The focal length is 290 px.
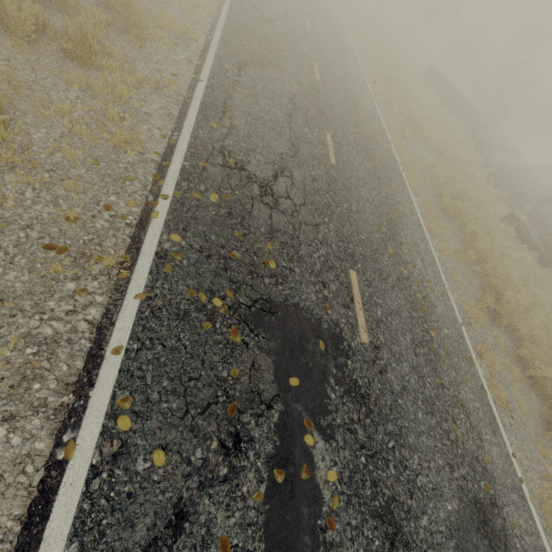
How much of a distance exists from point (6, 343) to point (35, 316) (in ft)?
1.11

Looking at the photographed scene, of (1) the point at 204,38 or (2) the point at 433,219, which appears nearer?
(1) the point at 204,38

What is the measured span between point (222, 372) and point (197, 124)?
4875 millimetres

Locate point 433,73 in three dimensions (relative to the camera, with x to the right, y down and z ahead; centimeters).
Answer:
(1279, -1644, 2377)

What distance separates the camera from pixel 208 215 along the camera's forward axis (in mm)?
4754

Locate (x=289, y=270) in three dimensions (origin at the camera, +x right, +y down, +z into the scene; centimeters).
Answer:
(24, -9, 496)

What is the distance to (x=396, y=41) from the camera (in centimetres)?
2819

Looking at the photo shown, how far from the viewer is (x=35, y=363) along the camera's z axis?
2.83 metres

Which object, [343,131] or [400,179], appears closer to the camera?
[343,131]

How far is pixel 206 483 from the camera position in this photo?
9.58 ft

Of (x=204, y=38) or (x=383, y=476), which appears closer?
(x=383, y=476)

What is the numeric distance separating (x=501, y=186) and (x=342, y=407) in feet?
71.0

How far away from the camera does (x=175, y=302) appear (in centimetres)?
374

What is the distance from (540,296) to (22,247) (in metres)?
15.5

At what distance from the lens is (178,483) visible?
282 centimetres

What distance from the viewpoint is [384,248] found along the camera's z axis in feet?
22.8

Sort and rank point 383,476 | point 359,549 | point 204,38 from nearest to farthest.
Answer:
point 359,549 → point 383,476 → point 204,38

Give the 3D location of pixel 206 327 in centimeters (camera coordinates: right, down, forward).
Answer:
(-88, 65, 374)

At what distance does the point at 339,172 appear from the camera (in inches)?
305

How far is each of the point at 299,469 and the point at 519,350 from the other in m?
7.86

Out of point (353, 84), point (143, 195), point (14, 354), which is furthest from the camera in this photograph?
point (353, 84)

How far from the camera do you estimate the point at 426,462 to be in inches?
172

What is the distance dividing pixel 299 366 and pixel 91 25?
6405mm
